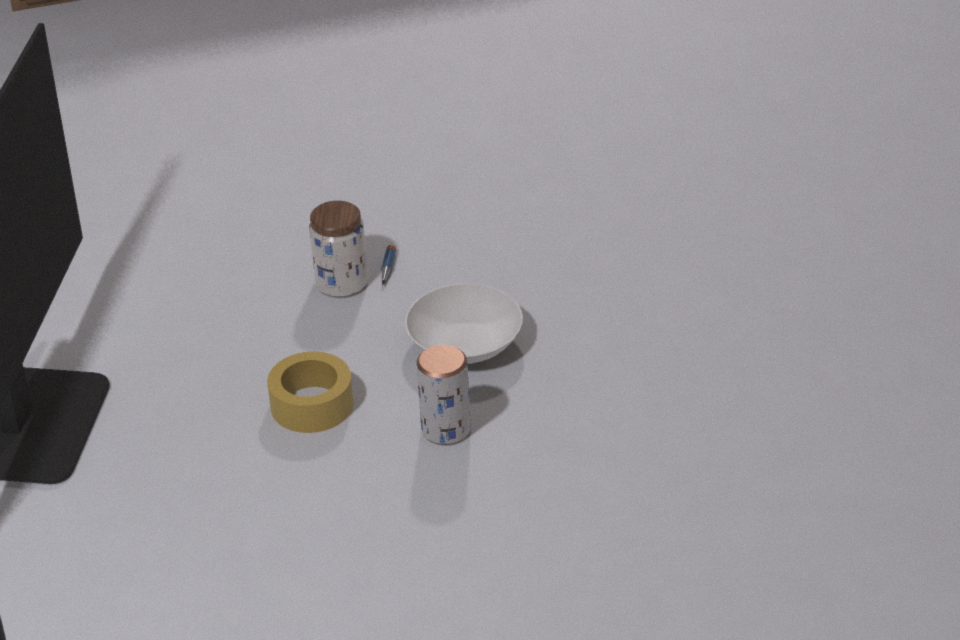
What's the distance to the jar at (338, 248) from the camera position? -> Somewhere near 324 cm.
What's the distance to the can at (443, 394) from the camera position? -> Somewhere near 299 cm.
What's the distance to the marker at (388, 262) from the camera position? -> Somewhere near 334 cm.
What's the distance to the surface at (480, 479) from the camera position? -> Somewhere near 299 cm.
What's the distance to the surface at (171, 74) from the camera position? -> Somewhere near 378 cm.
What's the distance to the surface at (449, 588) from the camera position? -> Somewhere near 284 cm.
